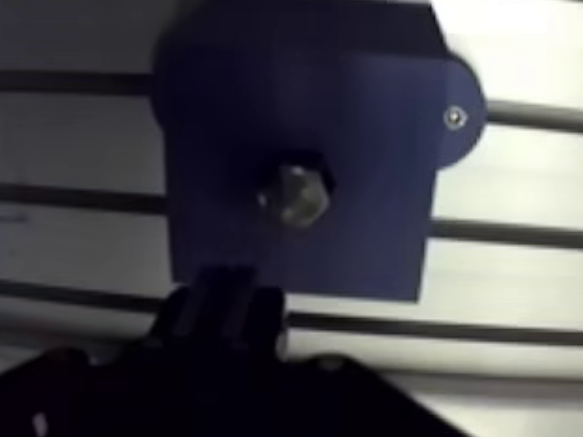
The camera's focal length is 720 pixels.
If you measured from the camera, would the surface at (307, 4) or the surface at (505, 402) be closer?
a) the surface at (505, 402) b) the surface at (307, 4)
b)

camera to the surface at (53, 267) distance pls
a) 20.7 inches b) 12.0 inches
b)

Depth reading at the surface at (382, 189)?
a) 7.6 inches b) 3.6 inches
a)

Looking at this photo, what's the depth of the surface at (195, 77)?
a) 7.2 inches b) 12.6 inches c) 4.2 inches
a)

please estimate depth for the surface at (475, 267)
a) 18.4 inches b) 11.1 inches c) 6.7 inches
b)

